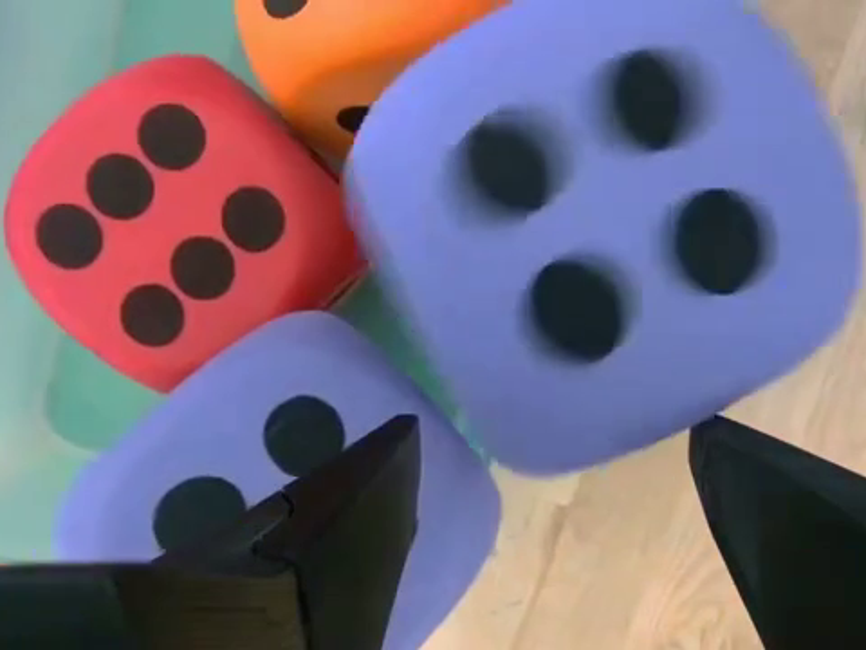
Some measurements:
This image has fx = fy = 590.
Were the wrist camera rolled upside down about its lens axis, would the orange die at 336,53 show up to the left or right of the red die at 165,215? left
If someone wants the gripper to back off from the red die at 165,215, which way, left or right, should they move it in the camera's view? right
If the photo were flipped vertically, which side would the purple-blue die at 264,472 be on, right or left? left
